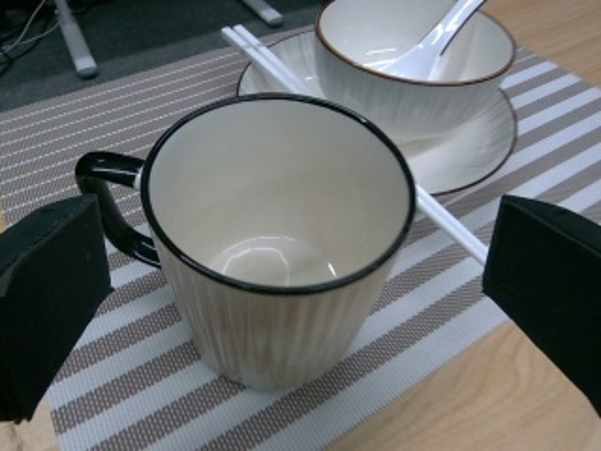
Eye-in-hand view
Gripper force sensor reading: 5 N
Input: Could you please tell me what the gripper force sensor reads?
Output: The gripper force sensor reads 5 N.
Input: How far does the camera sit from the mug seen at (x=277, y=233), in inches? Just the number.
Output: 8.8
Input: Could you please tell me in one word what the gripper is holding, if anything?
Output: Nothing
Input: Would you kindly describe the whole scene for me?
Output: A pale mug with a black rim and black handle sits on a striped placemat on a wooden surface, between the two dark jaws of the gripper. Behind it are a plate and a bowl with a white spoon in it, along with a pair of white chopsticks. A dark floor area with some cables is visible in the upper left.
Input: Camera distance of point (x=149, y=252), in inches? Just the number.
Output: 7.8
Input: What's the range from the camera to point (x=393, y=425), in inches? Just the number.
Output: 7.3
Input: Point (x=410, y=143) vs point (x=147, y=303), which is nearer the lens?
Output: point (x=147, y=303)
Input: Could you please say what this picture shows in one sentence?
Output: The picture shows a gripper's view of tableware arranged on a striped placemat, with an empty mug in front.
